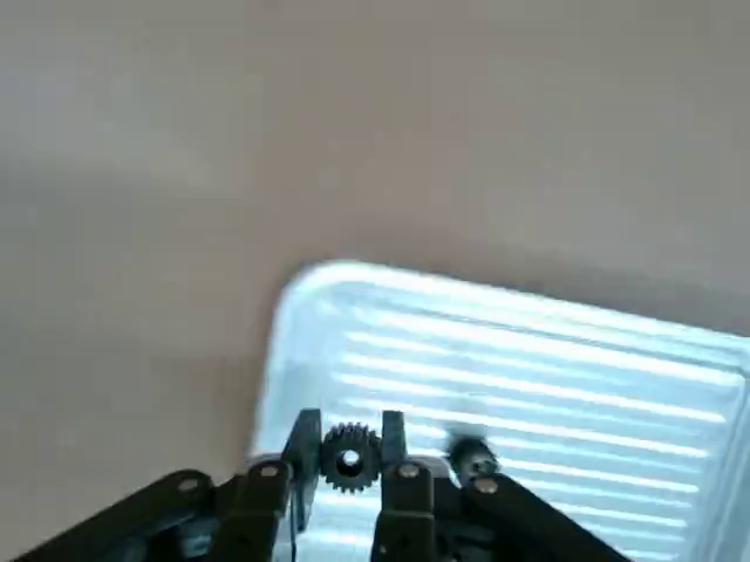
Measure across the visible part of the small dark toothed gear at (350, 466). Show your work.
Actual span ≈ 2.1 cm
Edge pixels: (350, 424), (350, 491)
Span in pixels = 491 − 424 = 67 px
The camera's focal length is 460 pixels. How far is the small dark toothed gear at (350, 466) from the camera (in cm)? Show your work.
Distance from the camera = focal length × actual span / span in pixels = 460 × 2.1 / 67 = 14.4 cm
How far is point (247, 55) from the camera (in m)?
0.18
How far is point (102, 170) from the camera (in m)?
0.18
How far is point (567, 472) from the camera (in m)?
0.22
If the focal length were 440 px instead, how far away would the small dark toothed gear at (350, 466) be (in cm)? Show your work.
Distance from the camera = focal length × actual span / span in pixels = 440 × 2.1 / 67 = 13.8 cm
